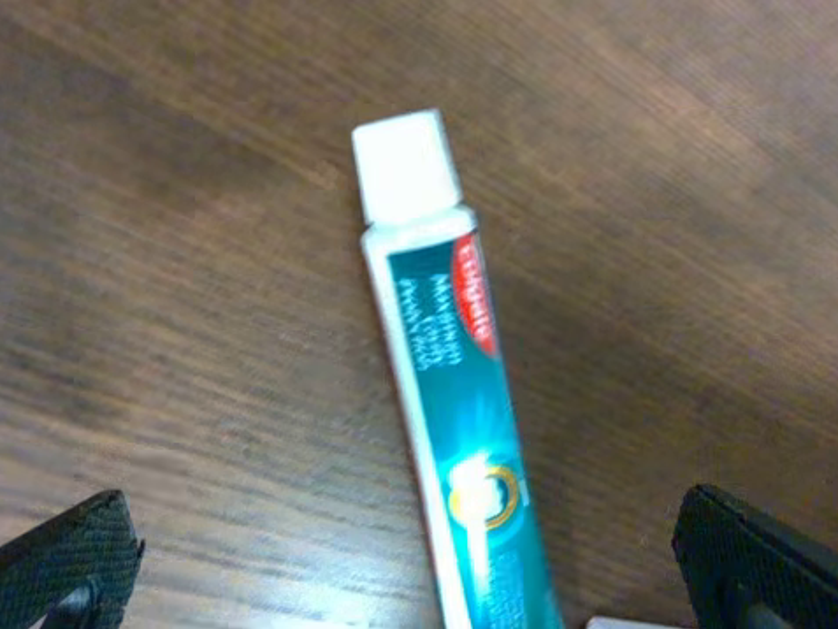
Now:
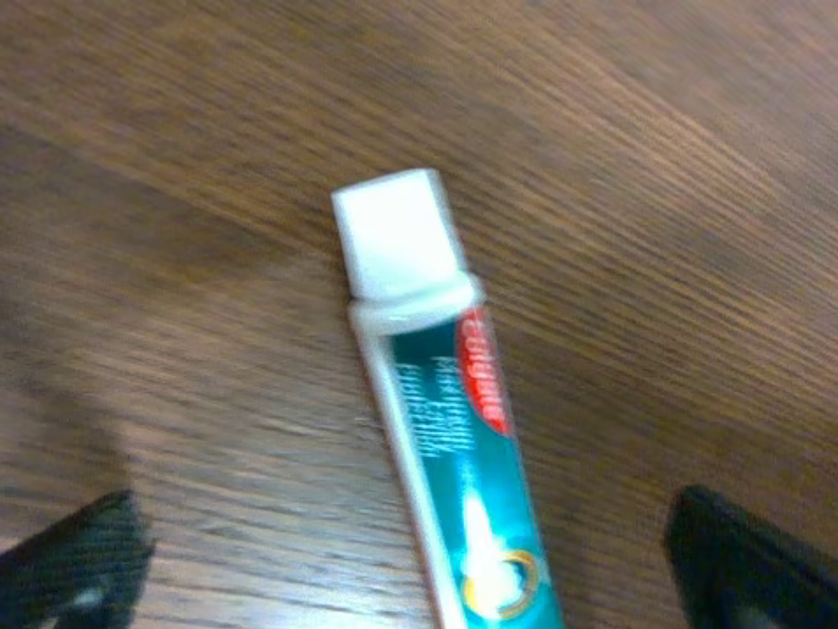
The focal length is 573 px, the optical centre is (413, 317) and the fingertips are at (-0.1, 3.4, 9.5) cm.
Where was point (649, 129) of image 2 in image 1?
[643, 97]
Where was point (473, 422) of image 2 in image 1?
[464, 342]
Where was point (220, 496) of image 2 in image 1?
[236, 402]
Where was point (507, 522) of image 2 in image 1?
[492, 439]
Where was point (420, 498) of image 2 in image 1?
[413, 408]
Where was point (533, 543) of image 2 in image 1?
[515, 463]
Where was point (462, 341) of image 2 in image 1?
[458, 267]
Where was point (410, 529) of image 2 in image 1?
[405, 448]
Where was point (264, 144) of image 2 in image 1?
[293, 88]
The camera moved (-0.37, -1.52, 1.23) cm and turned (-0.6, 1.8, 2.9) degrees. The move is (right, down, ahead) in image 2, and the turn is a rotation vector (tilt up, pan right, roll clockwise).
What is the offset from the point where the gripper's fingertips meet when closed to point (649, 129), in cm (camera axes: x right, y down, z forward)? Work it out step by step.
Same point in image 1: (643, 97)
Lens distortion: small
Corrected for the turn = (643, 97) rotated by (0.6, -1.8, -2.9) degrees = (612, 82)
Shift in y = 82 - 129 = -47 px
Pixels from centre = 82 - 317 = -235 px
Depth = (focal length * move down - pixels from centre * move ahead) / shift = (573 * (-1.52) - (-235) * 1.23) / (-47) = (-870.96 - (-289.05)) / (-47) = -581.91 / (-47) = 12.4 cm
Right of the camera = (x - centre x) * depth / focal length = (649 - 413) * 12.4 / 573 = 5.1 cm
Down from the camera = (y - centre y) * depth / focal length = (129 - 317) * 12.4 / 573 = -4.1 cm
Offset = (right, down, depth) - fingertips = (5.1, -4.1, 12.4) - (-0.1, 3.4, 9.5) = (5.2, -7.5, 2.9) cm
Between the fingers? no
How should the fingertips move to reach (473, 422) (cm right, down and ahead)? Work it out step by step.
Same point in image 1: (464, 342)
Lens distortion: small
Corrected for the turn = (464, 342) rotated by (0.6, -1.8, -2.9) degrees = (447, 334)
Shift in y = 334 - 422 = -88 px
Pixels from centre = 334 - 317 = 17 px
Depth = (focal length * move down - pixels from centre * move ahead) / shift = (573 * (-1.52) - 17 * 1.23) / (-88) = (-870.96 - 20.91) / (-88) = -891.87 / (-88) = 10.1 cm
Right of the camera = (x - centre x) * depth / focal length = (473 - 413) * 10.1 / 573 = 1.1 cm
Down from the camera = (y - centre y) * depth / focal length = (422 - 317) * 10.1 / 573 = 1.9 cm
Offset = (right, down, depth) - fingertips = (1.1, 1.9, 10.1) - (-0.1, 3.4, 9.5) = (1.2, -1.5, 0.6) cm
Between the fingers? maybe
